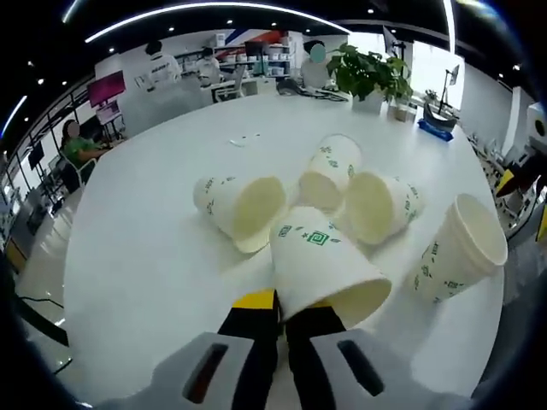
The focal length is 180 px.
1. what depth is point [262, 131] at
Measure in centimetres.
~41.8 centimetres
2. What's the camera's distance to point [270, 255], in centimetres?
~17.6 centimetres
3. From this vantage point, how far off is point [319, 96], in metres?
~0.806 metres
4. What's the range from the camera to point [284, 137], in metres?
~0.388 metres
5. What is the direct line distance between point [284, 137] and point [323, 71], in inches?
~42.6 inches
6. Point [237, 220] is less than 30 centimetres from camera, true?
Yes
